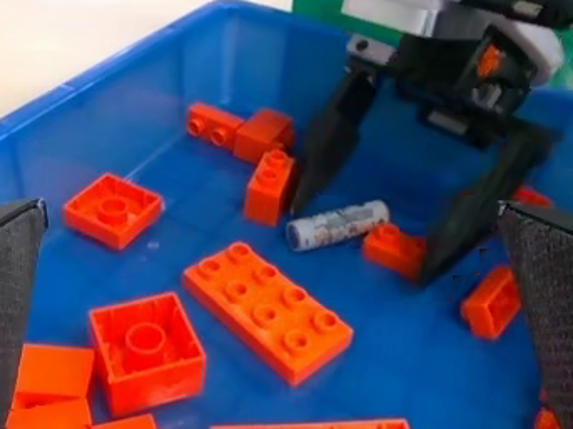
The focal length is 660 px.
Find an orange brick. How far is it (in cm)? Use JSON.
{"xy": [269, 311], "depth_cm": 23.1}
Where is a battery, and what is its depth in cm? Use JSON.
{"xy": [329, 227], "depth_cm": 26.9}
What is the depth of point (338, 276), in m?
0.261
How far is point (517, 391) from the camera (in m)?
0.222
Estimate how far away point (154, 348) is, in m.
0.212
